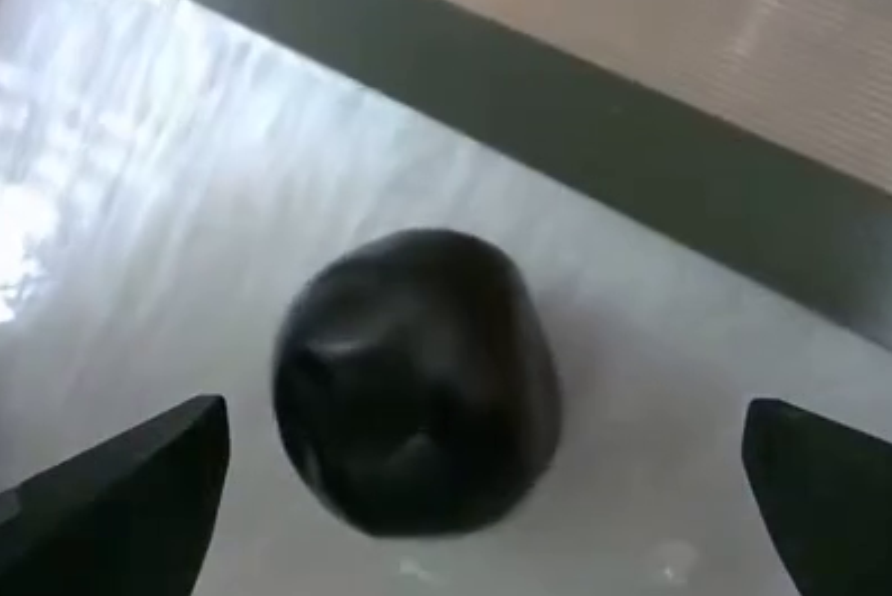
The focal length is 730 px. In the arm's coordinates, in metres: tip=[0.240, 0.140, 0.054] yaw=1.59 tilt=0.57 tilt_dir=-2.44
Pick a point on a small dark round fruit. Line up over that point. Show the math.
Small dark round fruit: pixel (421, 378)
Spot straight below the gripper: (504, 424)
Gap right in the image ≈ -0.012 m
Gap up in the image ≈ 0.007 m
Image right, in the arm's axes = (cos(yaw), sin(yaw)) = (cos(1.59), sin(1.59)) = (-0.019, 1.000)
Image up, in the arm's axes = (-sin(yaw), cos(yaw)) = (-1.000, -0.019)
Move = gap right × image right + gap up × image up = -0.012 × (-0.019, 1.000) + 0.007 × (-1.000, -0.019) = (-0.007, -0.012) m
New position = tip + move = (0.240, 0.140) + (-0.007, -0.012) = (0.233, 0.128) m
Distance to move = √((-0.007)² + (-0.012)²) = 0.014 m
Already lined up (within 0.02 m)? 0.014 < 0.02, so yes
